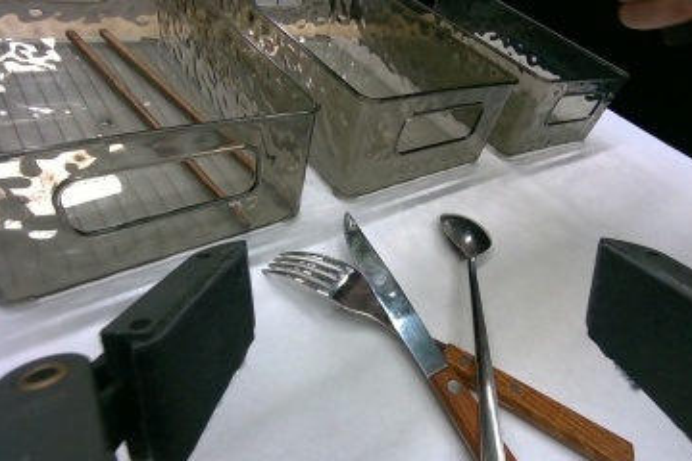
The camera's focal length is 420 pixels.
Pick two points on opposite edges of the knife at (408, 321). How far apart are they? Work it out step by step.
Actual size ≈ 13.5 cm
Edges: (344, 217), (479, 437)
Size in pixels = √((479 - 344)² + (437 - 217)²) = 258 px
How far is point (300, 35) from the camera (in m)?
0.468
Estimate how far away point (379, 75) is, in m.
0.441
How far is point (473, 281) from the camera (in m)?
0.245
